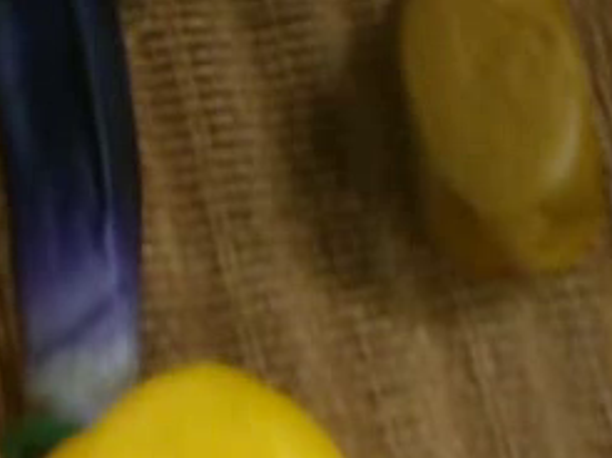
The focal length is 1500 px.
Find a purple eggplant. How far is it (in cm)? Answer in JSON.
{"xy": [55, 48], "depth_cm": 38.6}
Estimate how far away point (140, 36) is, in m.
0.406
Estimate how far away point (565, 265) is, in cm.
36.9
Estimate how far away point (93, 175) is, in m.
0.372
